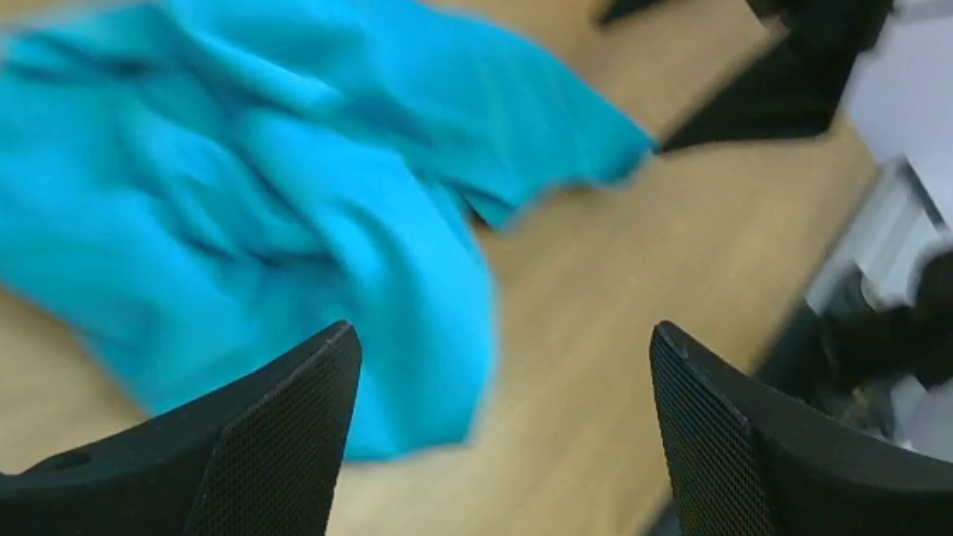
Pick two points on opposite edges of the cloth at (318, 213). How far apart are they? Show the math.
True size ≈ 22.4 cm
Endpoints: (27, 25), (495, 328)
Size in the image = √((495 - 27)² + (328 - 25)²) = 558 px
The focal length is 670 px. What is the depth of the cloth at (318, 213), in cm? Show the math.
Depth = focal length · true size / size in the image = 670 · 22.4 / 558 = 26.9 cm
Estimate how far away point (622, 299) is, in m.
0.43
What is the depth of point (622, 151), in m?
0.42
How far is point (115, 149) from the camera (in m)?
0.26
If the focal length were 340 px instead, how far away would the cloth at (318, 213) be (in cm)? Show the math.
Depth = focal length · true size / size in the image = 340 · 22.4 / 558 = 13.6 cm
